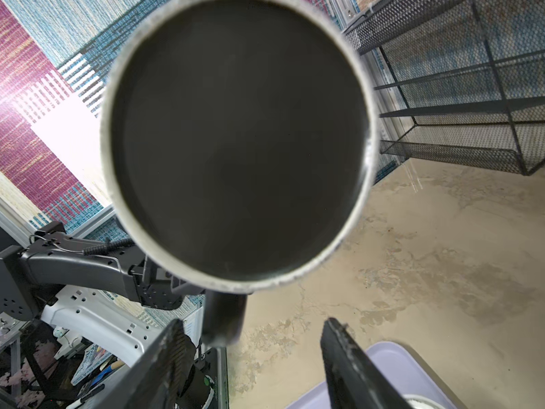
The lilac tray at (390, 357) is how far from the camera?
about 33.0 centimeters

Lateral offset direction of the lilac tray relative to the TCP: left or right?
right

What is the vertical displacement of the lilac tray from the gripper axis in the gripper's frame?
24.8 centimeters down

